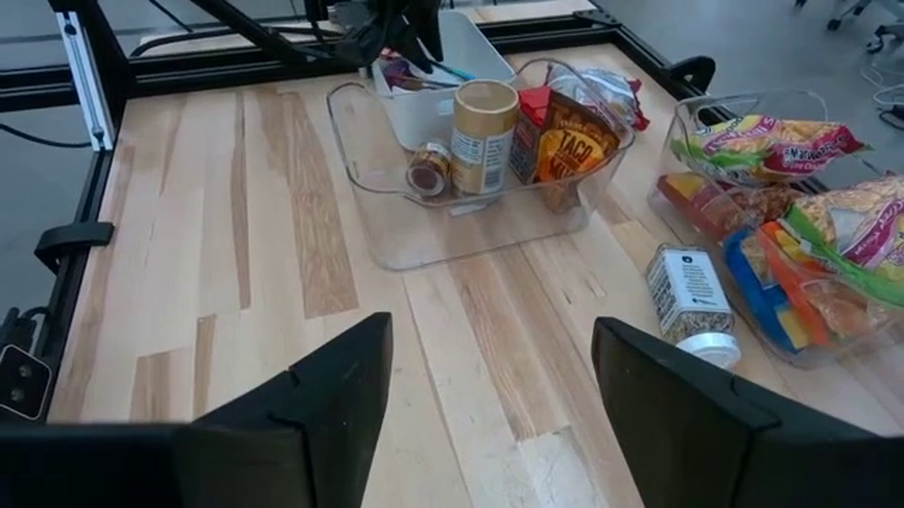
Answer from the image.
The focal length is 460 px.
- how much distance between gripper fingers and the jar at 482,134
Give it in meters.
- 0.337 meters.
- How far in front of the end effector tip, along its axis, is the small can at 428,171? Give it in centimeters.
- 37.8 centimeters.
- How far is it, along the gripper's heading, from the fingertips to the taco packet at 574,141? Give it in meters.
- 0.344 meters.
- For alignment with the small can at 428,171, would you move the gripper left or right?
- Left.
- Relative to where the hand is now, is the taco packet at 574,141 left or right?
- Right.
